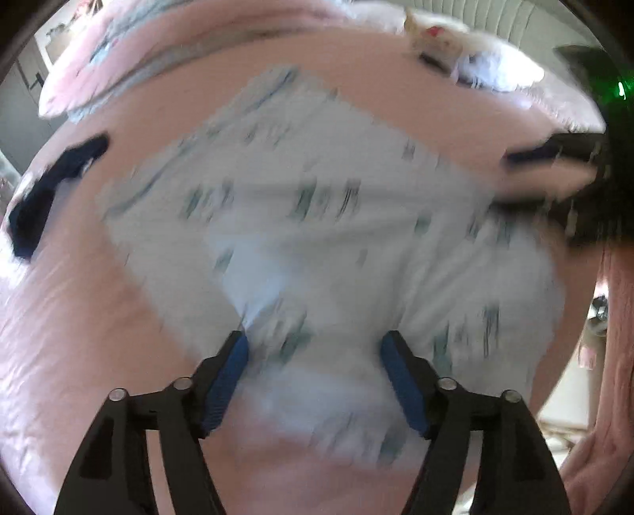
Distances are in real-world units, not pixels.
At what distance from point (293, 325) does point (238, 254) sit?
59 mm

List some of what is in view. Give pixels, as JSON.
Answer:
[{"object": "pink quilt", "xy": [118, 60]}, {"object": "pink bed sheet", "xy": [79, 356]}, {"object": "grey padded headboard", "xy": [515, 20]}, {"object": "dark navy garment", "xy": [48, 186]}]

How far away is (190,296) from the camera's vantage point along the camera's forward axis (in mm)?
146

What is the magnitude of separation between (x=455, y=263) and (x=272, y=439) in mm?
162

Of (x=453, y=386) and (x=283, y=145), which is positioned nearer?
(x=453, y=386)

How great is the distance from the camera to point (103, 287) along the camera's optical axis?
15.7 centimetres

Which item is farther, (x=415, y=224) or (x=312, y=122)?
(x=312, y=122)

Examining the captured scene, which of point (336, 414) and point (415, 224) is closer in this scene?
point (336, 414)

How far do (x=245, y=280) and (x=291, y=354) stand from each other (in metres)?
0.053

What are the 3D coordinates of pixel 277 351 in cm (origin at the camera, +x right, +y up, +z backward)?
(-2.0, -4.5, -13.0)

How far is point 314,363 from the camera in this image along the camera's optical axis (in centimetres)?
12.7

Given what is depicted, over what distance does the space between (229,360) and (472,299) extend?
0.492ft

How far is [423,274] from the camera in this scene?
0.479 ft

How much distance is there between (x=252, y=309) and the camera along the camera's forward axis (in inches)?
5.51

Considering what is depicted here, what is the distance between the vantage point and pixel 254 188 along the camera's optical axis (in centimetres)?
17.4

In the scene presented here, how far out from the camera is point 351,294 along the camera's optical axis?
142 millimetres

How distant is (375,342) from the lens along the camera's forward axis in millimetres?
131

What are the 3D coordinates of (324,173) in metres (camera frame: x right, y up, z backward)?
(0.009, 0.076, -0.180)
